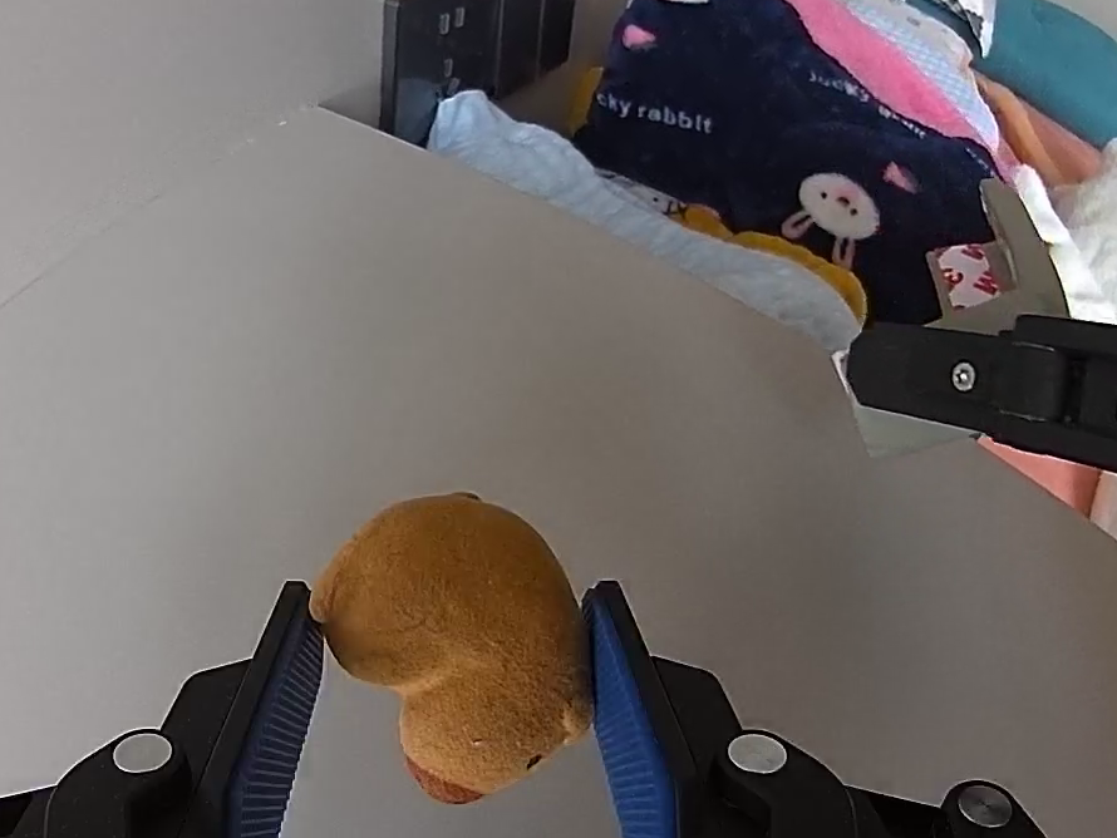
From this photo, how wide is the small brown plush toy near (448, 606)? Report lengths in meters. Return JSON.
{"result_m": 0.030}
I'd like the distance from the camera to the small brown plush toy near (448, 606). Report lengths in meters. Return JSON.
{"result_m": 0.102}
